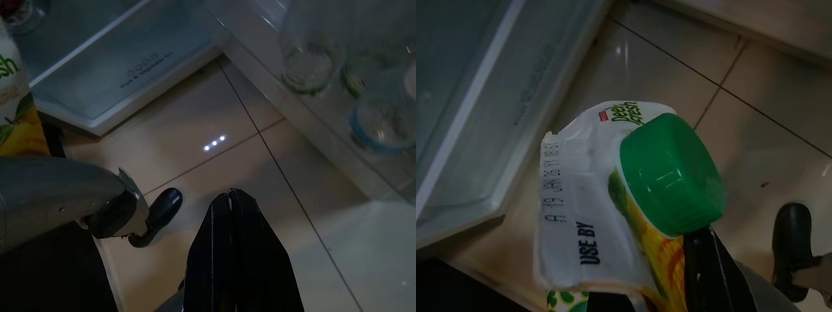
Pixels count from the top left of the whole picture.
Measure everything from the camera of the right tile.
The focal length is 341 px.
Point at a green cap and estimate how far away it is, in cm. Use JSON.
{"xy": [670, 175], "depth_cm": 6.9}
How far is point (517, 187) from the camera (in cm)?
68.1
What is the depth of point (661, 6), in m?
0.681
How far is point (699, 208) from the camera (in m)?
0.070
